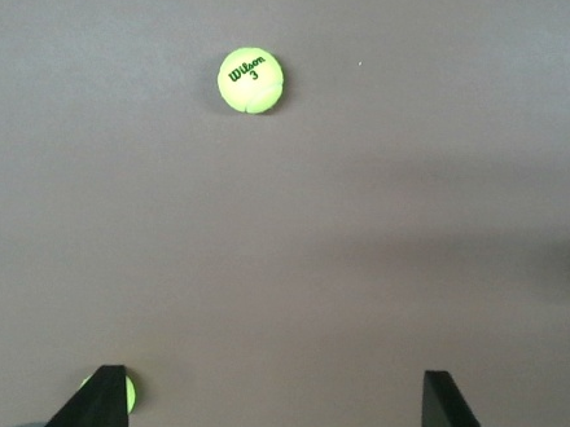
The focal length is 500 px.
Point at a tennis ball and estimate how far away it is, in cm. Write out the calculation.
Pixel: (249, 79)
Edge pixels: (218, 80), (283, 80)
Size in pixels = 283 − 218 = 65 px
Physical size ≈ 6.7 cm
Distance from the camera = focal length × physical size ÷ size in pixels = 500 × 6.7 ÷ 65 = 51.5 cm
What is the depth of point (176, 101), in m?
0.570
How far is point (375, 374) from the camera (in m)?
0.644
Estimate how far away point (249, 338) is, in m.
0.631
